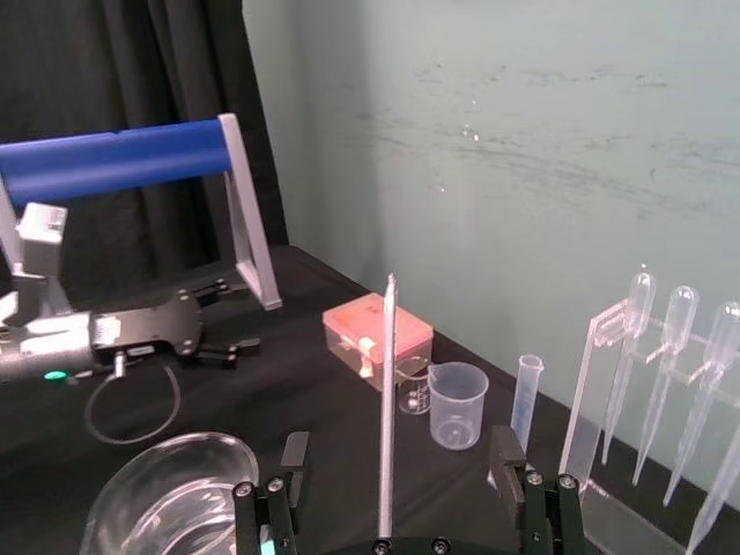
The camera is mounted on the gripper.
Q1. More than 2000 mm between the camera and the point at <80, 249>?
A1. No

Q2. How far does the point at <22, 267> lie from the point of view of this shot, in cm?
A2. Around 33.3 cm

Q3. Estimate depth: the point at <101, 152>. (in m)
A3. Around 0.553 m

